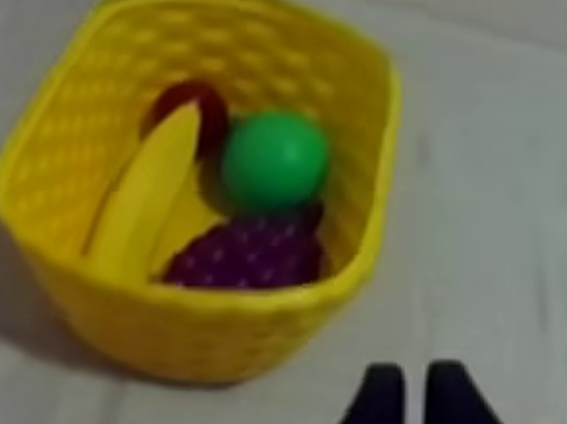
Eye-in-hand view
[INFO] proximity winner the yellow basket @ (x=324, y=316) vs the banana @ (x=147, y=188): yellow basket
